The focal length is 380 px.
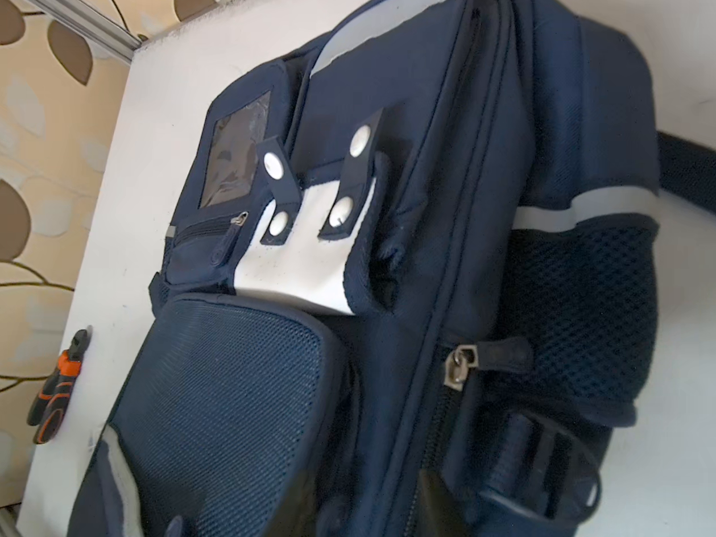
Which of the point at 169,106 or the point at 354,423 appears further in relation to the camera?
the point at 169,106

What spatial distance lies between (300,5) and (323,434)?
1.408 ft

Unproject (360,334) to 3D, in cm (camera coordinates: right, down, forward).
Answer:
(0.1, 2.6, 15.8)

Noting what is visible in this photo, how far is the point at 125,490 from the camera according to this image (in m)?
0.20

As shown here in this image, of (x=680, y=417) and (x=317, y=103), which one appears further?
(x=317, y=103)

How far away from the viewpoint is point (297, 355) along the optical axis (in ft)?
0.52

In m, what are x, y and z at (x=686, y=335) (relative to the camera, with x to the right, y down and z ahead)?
(0.159, 0.031, 0.185)

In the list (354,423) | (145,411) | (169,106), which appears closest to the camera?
(354,423)

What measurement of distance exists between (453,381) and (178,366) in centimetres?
16.8

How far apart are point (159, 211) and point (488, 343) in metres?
0.46

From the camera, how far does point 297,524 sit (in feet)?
0.25

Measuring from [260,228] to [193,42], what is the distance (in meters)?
0.44

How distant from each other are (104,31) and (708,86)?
79.3 cm

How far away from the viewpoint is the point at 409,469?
5.63 inches

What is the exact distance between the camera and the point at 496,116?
17.4 centimetres

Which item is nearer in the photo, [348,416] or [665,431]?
[348,416]

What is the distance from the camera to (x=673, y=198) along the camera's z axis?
0.653 feet

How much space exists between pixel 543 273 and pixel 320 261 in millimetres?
97

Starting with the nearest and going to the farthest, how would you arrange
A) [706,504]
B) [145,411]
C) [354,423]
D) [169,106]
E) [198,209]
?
1. [354,423]
2. [706,504]
3. [145,411]
4. [198,209]
5. [169,106]

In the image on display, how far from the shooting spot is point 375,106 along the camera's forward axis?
0.20 m

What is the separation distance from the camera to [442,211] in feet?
0.54

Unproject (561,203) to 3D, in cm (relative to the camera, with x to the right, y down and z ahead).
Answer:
(8.9, -2.6, 16.8)

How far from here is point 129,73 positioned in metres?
0.64
